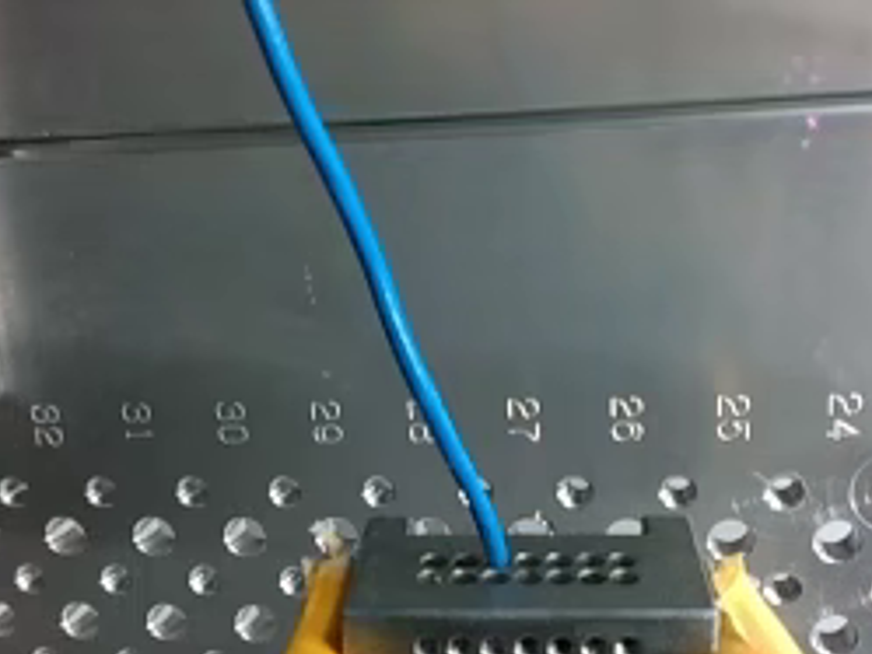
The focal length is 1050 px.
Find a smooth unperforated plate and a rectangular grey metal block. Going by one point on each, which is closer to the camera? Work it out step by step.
Smooth unperforated plate: pixel (814, 229), depth ≈ 18.7 cm
Rectangular grey metal block: pixel (534, 596), depth ≈ 11.6 cm
Depths: 11.6 < 18.7
Answer: rectangular grey metal block
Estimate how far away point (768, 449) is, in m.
0.20
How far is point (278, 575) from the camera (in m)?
0.22
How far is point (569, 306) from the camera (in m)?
0.20
